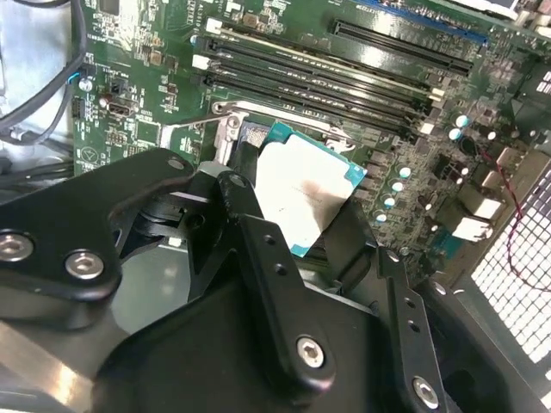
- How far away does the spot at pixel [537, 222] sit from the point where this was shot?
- ~0.214 m.
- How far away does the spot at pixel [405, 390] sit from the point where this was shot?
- ~0.066 m.
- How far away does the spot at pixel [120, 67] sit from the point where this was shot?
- ~0.219 m.
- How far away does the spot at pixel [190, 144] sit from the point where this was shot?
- ~0.245 m.
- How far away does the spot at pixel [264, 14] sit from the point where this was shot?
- ~0.204 m.
